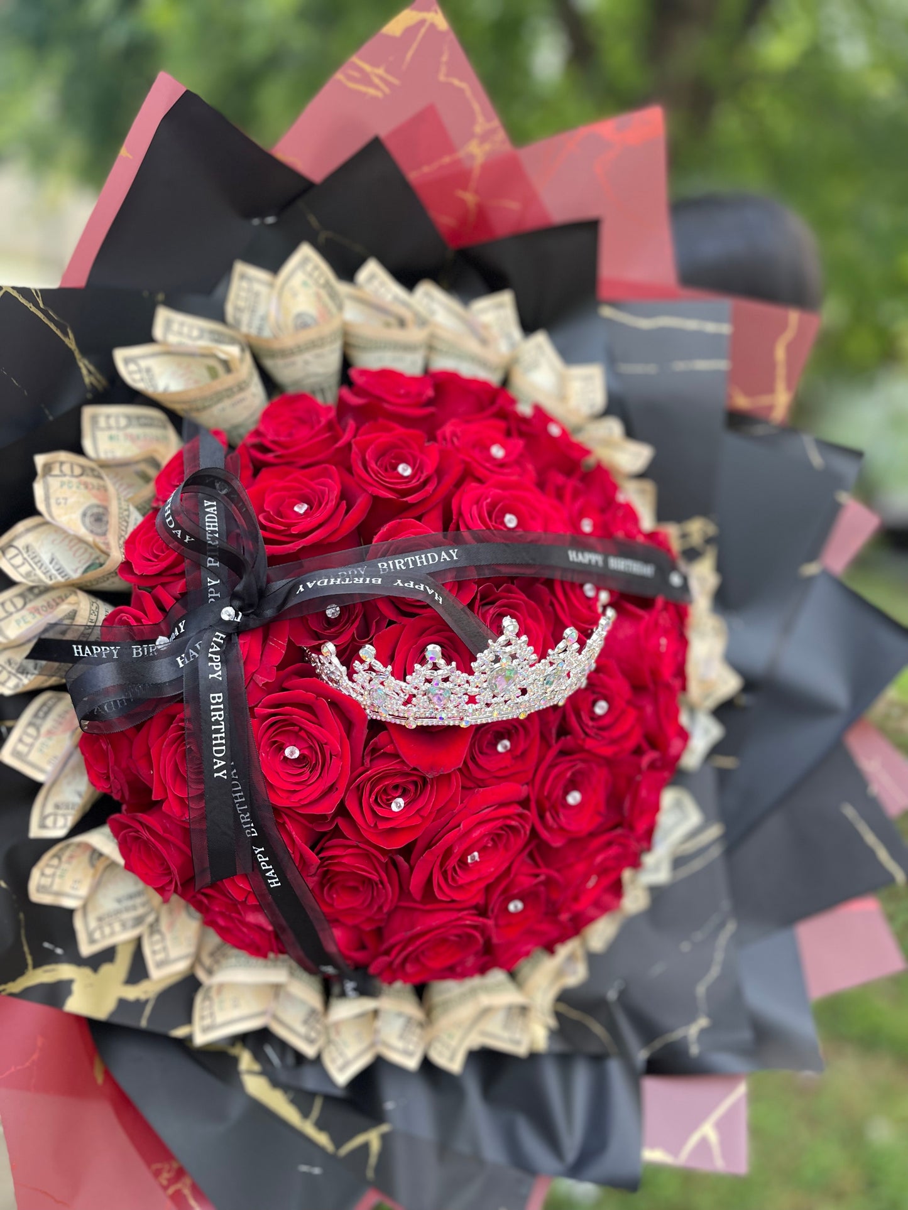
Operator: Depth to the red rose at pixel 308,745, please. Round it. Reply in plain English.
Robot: It's about 18 inches away.
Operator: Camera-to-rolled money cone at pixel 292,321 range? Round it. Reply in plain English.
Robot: Its depth is about 22 inches.
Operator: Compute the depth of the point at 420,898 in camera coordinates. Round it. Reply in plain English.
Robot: Its depth is about 19 inches.
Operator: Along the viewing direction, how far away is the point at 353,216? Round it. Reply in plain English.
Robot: The point at 353,216 sits about 23 inches away.
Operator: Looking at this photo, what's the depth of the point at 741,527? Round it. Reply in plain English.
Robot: 26 inches or so.
